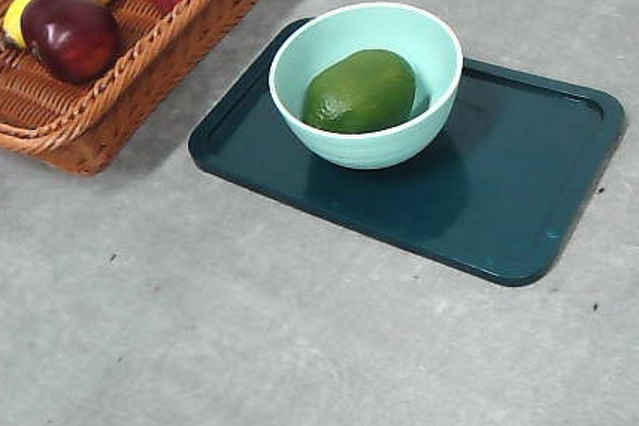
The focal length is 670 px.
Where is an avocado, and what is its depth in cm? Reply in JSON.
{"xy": [362, 94], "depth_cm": 41.1}
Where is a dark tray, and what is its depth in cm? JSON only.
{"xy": [488, 202], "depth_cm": 41.9}
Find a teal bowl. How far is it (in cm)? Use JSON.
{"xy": [405, 30], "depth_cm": 43.4}
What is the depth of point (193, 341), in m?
0.396
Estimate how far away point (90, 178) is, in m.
0.476
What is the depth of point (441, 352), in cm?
37.4
